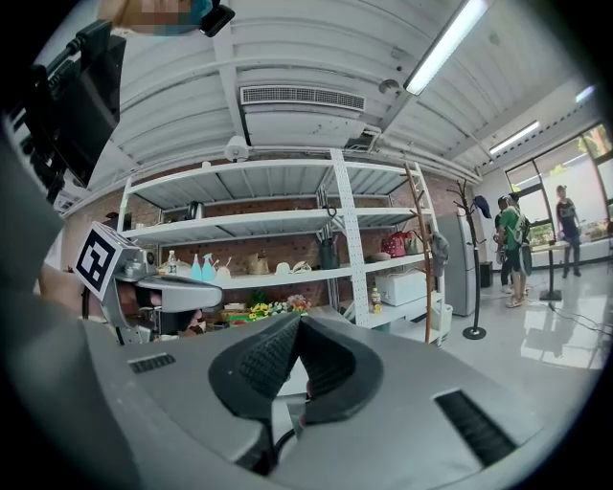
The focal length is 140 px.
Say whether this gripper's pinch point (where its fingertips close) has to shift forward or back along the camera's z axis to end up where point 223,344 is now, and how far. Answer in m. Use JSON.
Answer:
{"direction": "back", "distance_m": 0.052}

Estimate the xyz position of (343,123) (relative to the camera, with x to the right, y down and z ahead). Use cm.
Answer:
(44.3, -134.2, 129.6)

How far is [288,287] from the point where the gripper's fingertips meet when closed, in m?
1.46

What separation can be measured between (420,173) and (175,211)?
9.081 ft

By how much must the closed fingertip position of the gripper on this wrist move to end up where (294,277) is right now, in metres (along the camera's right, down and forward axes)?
(-0.048, 0.146, 0.774)

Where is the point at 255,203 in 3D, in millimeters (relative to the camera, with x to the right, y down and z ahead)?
(-539, -467, 1546)

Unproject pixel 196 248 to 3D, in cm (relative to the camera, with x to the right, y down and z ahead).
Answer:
(-118.9, 3.8, 140.5)

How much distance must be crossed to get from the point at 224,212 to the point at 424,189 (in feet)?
7.06

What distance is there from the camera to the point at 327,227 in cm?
154.8

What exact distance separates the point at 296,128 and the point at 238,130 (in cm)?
68.2

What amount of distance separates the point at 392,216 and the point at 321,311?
3.876ft

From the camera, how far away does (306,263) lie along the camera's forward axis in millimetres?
1046

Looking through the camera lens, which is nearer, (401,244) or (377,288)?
(401,244)

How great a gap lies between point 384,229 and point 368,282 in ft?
2.37

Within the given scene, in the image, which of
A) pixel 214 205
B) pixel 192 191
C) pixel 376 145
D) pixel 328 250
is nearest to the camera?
pixel 328 250

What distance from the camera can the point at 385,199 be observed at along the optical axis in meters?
1.78

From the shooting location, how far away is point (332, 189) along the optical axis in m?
1.56

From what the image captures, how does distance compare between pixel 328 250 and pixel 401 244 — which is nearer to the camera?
pixel 328 250

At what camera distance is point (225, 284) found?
81.6 cm

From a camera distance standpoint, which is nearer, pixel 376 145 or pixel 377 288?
pixel 377 288

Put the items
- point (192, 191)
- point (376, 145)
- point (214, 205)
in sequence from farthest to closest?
point (376, 145) → point (214, 205) → point (192, 191)

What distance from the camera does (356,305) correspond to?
2.991 feet

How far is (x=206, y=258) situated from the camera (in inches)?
36.61

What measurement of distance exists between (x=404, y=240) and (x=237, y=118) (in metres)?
2.14

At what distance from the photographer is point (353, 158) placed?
6.021ft

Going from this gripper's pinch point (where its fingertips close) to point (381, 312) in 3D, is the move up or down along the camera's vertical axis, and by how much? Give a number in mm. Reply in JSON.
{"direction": "down", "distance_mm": 498}

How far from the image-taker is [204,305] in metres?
0.16
